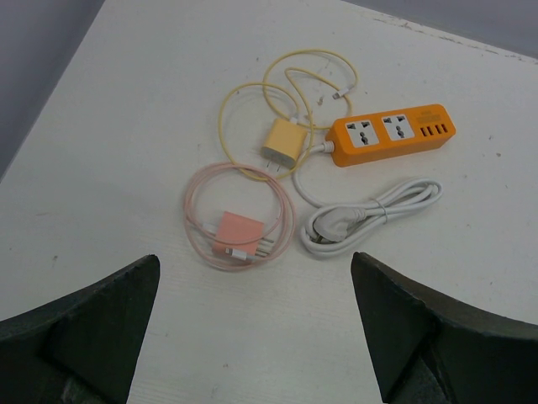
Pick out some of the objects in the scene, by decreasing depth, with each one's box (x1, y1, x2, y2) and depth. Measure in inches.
orange power strip: [326, 104, 456, 167], 14.8 in
yellow charger: [261, 118, 308, 169], 14.2 in
pink cable: [183, 162, 296, 271], 14.1 in
pink charger: [212, 211, 272, 257], 12.6 in

